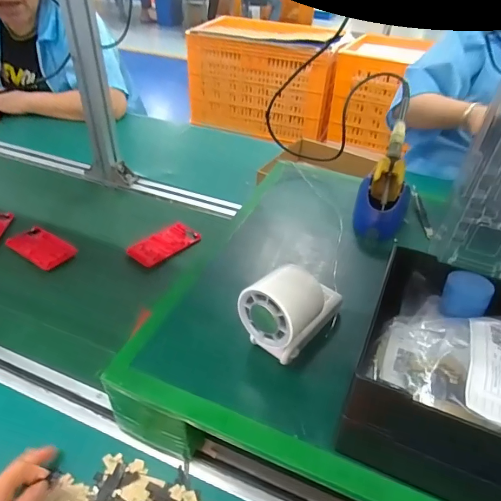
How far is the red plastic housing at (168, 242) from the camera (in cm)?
72.5
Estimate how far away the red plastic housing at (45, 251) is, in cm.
69.9
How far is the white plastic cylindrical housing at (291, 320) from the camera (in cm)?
42.5
